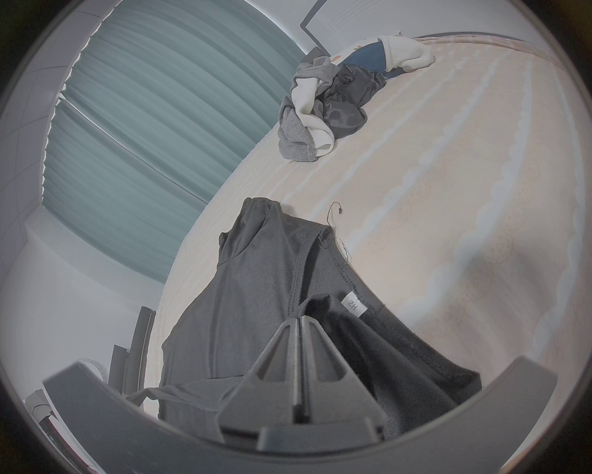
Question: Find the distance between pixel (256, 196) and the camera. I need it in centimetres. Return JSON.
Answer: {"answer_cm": 38.6}

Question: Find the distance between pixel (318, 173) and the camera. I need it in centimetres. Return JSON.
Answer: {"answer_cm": 24.3}

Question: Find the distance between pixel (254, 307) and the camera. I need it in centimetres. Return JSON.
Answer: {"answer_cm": 18.3}

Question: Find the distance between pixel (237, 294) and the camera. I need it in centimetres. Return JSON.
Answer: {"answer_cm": 22.1}

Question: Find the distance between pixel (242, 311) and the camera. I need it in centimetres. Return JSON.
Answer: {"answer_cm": 19.4}

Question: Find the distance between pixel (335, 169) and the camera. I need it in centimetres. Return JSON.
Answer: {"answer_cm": 21.8}

